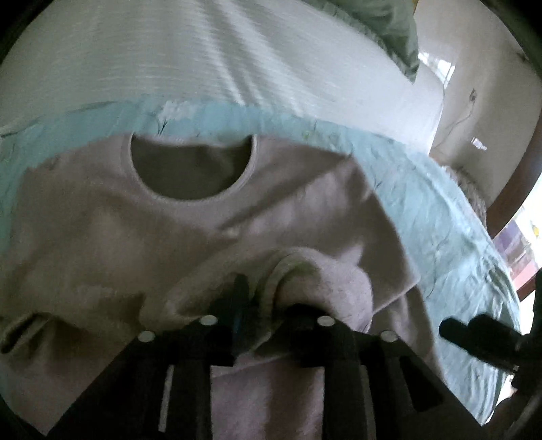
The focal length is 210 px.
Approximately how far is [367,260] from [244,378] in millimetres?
155

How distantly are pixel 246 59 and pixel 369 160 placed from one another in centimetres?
28.3

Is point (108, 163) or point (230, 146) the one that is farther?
point (230, 146)

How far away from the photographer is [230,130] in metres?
0.283

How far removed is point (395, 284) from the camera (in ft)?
0.561

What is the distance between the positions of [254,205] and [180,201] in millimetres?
76

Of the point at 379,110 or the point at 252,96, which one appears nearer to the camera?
the point at 252,96

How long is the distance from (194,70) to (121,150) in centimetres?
18.4

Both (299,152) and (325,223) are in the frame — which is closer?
(325,223)

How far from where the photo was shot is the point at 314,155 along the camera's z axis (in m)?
0.274

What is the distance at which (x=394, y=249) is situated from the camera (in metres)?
0.192

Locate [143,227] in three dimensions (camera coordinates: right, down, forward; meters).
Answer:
(-0.111, 0.000, 0.165)

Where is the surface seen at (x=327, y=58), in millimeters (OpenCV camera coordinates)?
(116, -325, 292)

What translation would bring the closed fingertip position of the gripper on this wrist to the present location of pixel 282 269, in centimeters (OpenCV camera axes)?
(0.9, -1.1, -1.5)

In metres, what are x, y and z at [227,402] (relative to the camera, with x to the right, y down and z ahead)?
(-0.028, 0.123, 0.108)

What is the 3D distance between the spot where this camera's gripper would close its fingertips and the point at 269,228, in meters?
0.080

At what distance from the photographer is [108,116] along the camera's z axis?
0.218m

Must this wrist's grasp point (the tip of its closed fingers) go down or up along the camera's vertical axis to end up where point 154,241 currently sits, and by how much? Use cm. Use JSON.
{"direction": "up", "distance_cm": 2.3}

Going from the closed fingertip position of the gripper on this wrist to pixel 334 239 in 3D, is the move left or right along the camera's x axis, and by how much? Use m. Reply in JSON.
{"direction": "right", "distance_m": 0.069}

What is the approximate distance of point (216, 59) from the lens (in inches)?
9.72

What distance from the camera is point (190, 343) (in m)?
0.065

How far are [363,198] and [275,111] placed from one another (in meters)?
0.239

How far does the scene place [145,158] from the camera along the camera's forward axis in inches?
7.83

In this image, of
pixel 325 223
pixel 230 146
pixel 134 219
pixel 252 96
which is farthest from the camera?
pixel 252 96

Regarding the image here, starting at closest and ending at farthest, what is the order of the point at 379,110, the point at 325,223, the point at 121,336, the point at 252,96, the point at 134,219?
the point at 121,336, the point at 134,219, the point at 325,223, the point at 252,96, the point at 379,110

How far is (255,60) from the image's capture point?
10.55 inches

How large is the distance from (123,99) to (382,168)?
474 mm
